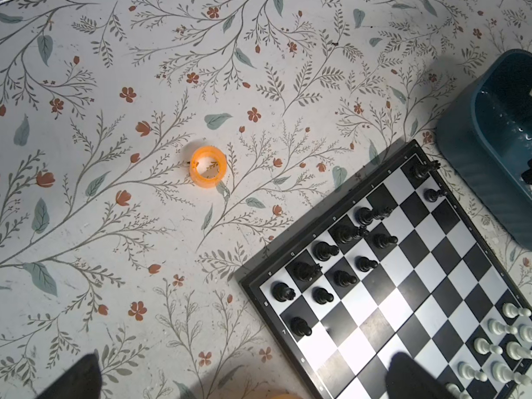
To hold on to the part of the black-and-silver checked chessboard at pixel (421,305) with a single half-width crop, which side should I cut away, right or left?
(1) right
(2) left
(2) left
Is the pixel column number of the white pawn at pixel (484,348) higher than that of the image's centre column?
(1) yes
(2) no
(1) yes
